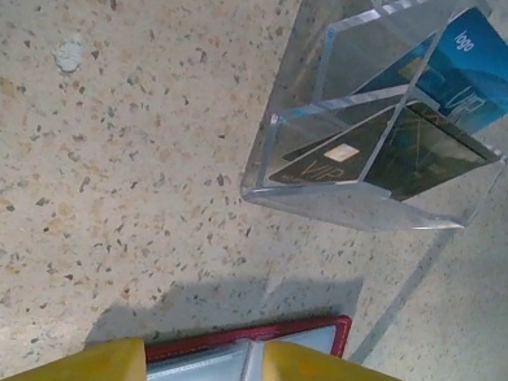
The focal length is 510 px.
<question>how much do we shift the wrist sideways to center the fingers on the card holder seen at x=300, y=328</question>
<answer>4.5 cm right</answer>
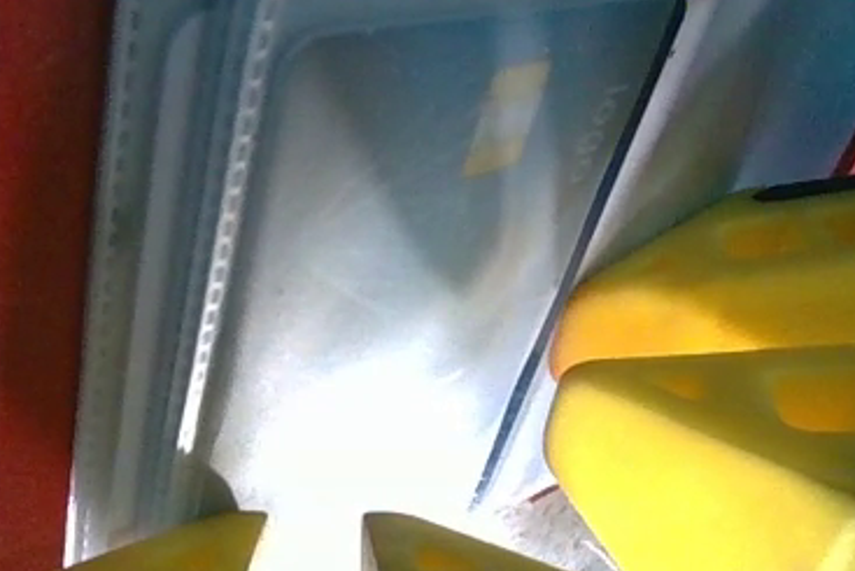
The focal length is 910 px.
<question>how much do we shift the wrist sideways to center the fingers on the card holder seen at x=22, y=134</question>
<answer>1.9 cm left</answer>
